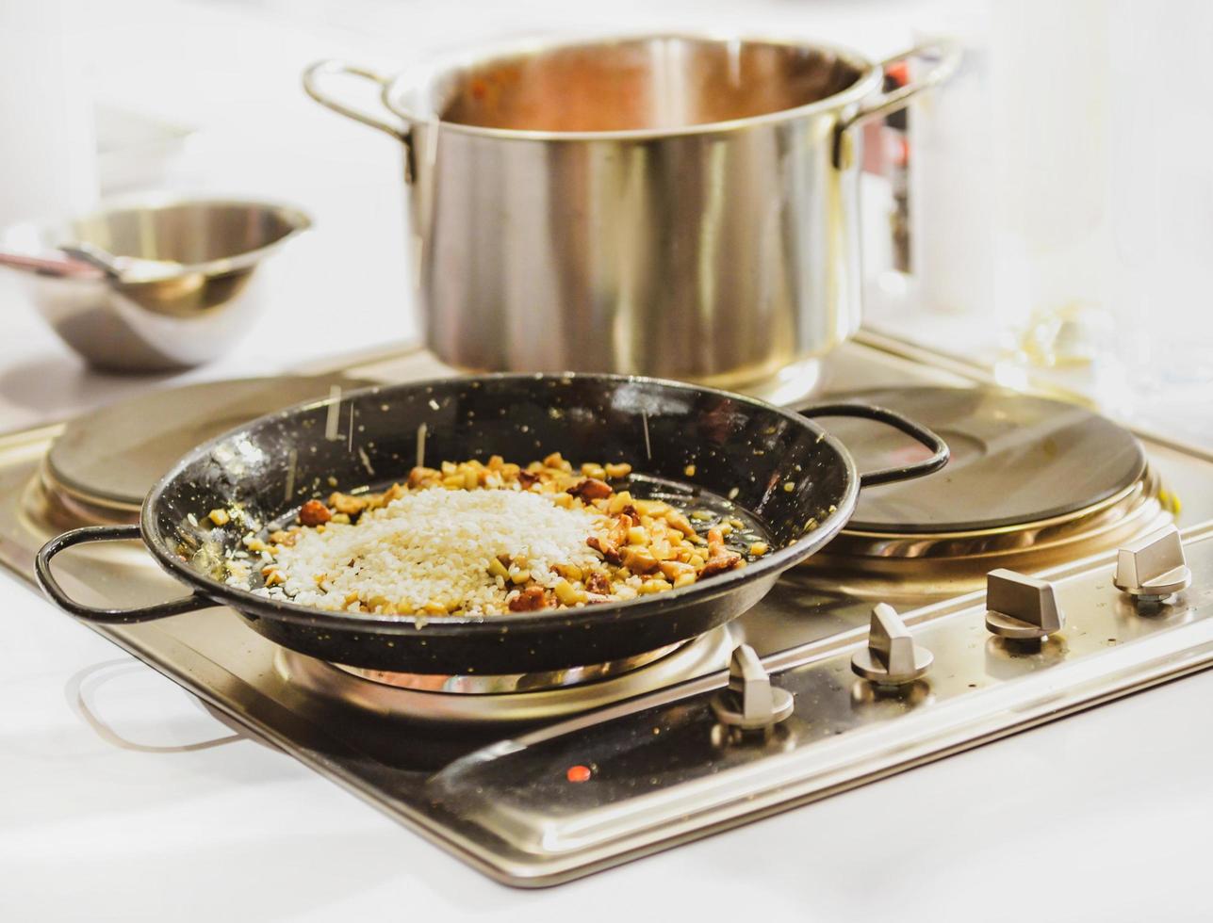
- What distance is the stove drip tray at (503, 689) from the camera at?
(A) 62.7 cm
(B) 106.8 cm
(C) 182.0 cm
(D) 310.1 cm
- B
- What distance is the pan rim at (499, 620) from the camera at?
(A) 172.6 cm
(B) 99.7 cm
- B
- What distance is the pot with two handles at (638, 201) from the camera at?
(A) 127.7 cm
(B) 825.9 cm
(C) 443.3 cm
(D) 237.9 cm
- A
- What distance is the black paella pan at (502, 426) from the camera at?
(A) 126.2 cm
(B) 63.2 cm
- A
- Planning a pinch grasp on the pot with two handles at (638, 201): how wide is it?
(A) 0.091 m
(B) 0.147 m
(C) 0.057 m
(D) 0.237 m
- D
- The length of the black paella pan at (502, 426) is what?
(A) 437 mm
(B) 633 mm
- A
